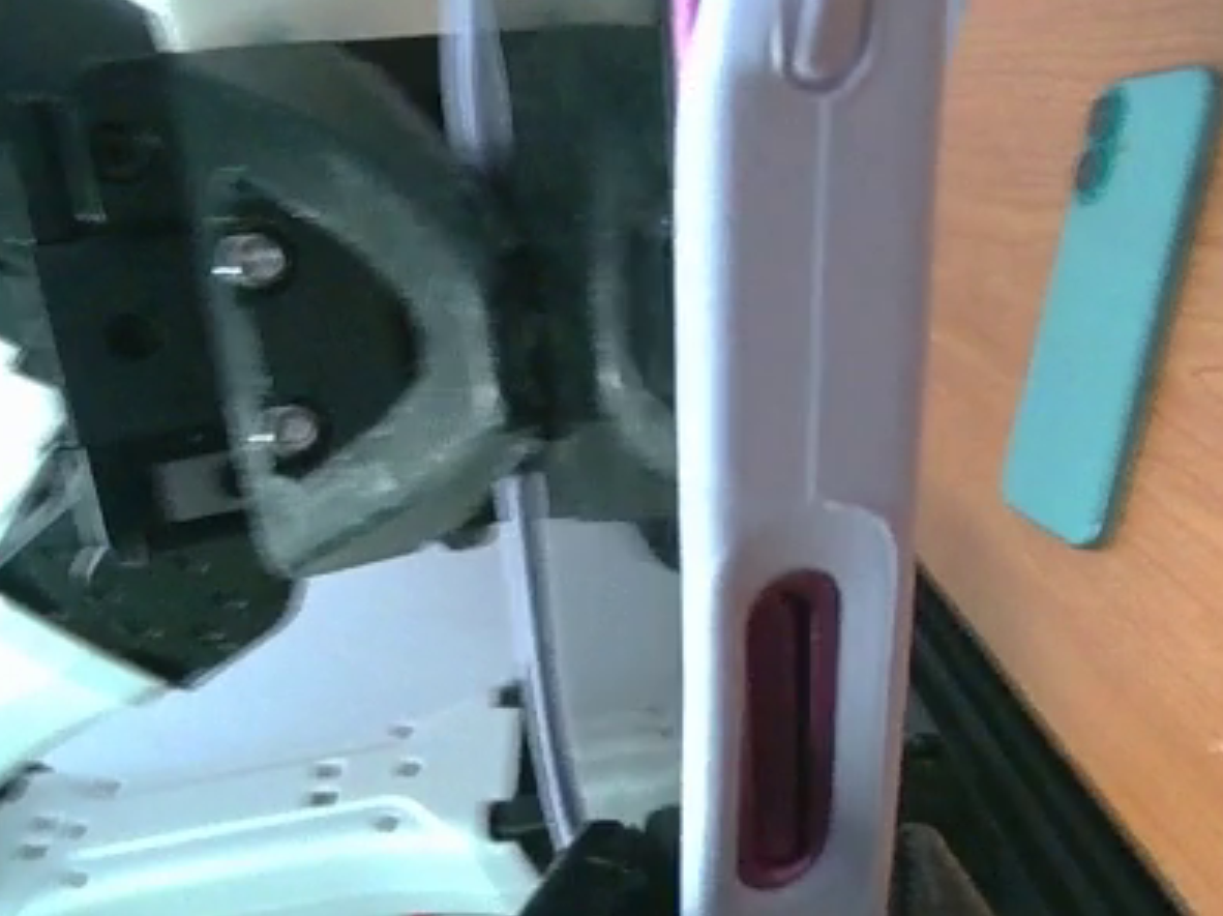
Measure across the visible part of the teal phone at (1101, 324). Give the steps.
True span ≈ 14.6 cm
Endpoints: (1049, 531), (1167, 71)
Span in the image = √((1167 − 1049)² + (531 − 71)²) = 475 px
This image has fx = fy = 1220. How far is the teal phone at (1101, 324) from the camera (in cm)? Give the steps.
Distance from the camera = focal length × true span ÷ span in the image = 1220 × 14.6 ÷ 475 = 37.5 cm
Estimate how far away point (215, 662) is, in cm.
29.3
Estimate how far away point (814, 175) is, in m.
0.055
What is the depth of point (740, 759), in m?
0.065
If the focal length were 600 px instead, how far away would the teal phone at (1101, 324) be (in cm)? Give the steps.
Distance from the camera = focal length × true span ÷ span in the image = 600 × 14.6 ÷ 475 = 18.4 cm
